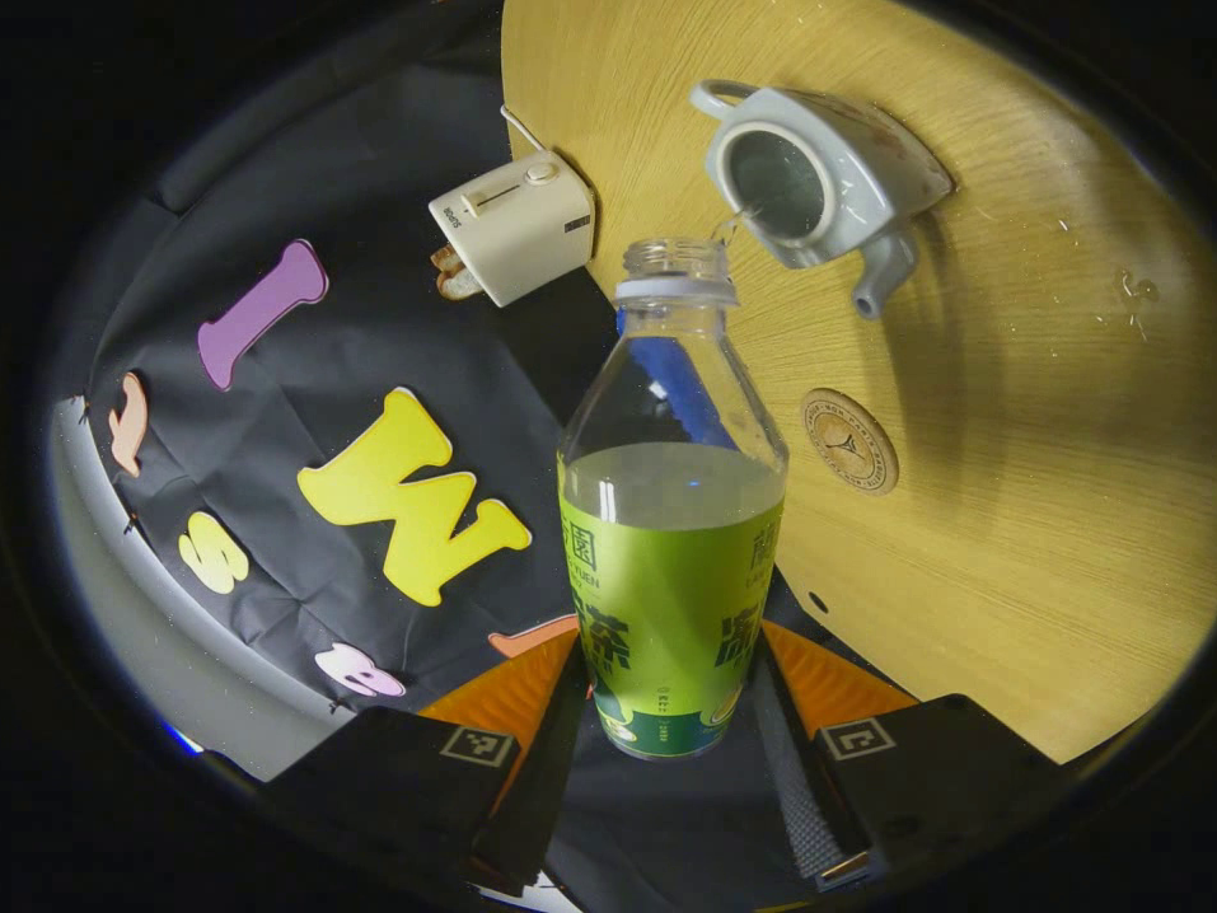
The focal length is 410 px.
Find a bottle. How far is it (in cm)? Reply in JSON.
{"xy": [670, 459], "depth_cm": 8.4}
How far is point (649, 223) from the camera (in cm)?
29.4
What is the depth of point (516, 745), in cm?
6.5
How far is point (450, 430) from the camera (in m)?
0.52
